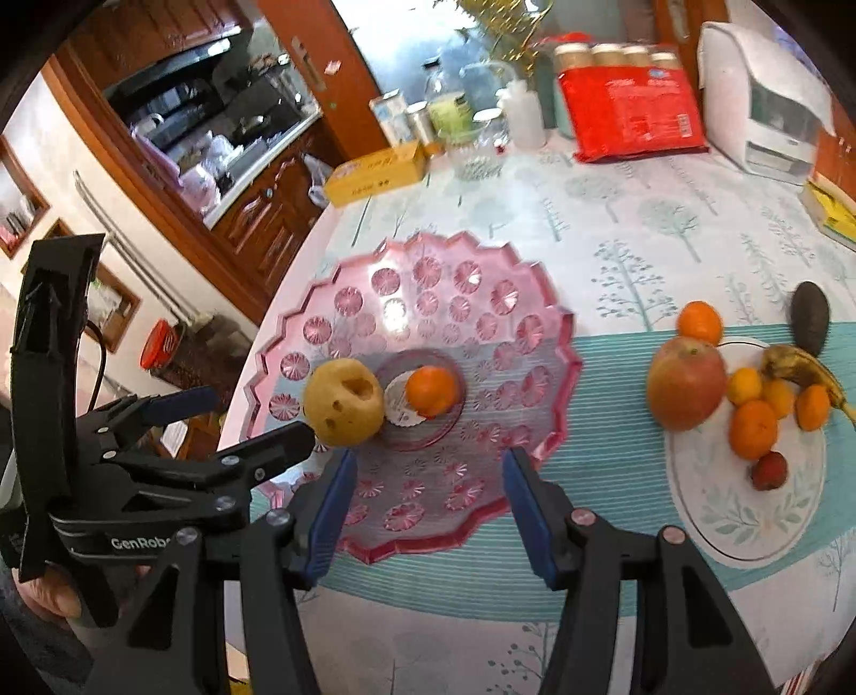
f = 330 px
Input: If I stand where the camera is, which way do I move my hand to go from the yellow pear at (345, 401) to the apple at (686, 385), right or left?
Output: Right.
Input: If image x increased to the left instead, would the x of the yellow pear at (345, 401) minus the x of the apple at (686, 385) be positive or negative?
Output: Positive.
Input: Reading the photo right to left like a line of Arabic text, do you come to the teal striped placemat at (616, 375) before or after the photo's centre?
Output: Before.
